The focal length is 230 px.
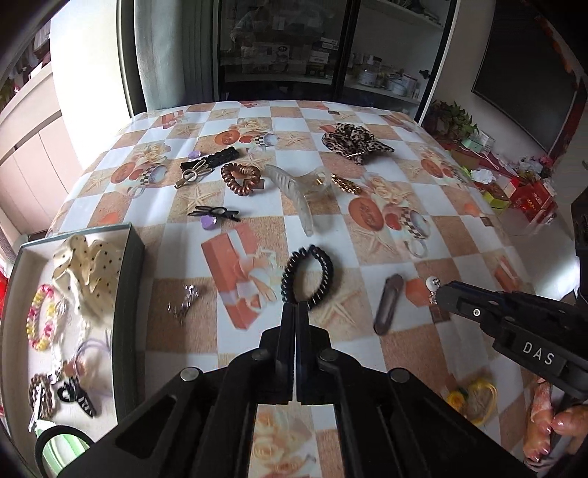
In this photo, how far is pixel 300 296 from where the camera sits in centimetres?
18.2

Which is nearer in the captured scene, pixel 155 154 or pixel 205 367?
pixel 205 367

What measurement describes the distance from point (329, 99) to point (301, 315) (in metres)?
0.94

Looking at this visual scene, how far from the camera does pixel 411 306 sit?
185 millimetres

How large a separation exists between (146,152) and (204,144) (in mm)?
100

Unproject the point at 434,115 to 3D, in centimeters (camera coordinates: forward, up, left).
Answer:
(102.6, 84.4, -85.8)

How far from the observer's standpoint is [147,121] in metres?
0.35

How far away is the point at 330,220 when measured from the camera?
0.23 meters

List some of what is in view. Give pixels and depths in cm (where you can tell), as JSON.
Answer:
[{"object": "open box", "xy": [128, 257], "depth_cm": 15.3}, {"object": "beaded bracelet", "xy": [40, 316]}, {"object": "copper coil tie", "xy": [240, 179]}, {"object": "dotted scrunchie", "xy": [88, 268]}, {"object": "leopard scrunchie", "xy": [352, 141], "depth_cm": 29.0}, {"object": "black coil tie", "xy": [307, 277]}]

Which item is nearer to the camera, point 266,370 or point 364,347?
point 266,370

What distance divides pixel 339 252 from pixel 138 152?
0.35m

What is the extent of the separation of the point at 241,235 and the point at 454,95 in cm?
163.1

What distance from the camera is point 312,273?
19.5 centimetres

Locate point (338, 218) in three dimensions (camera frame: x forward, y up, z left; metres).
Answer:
(0.236, 0.035, -0.044)

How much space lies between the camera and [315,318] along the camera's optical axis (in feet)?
0.57

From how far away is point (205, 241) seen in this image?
0.665ft

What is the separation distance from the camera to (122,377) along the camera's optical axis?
10.5cm

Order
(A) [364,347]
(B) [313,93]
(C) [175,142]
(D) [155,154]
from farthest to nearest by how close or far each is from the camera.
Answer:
1. (B) [313,93]
2. (C) [175,142]
3. (D) [155,154]
4. (A) [364,347]
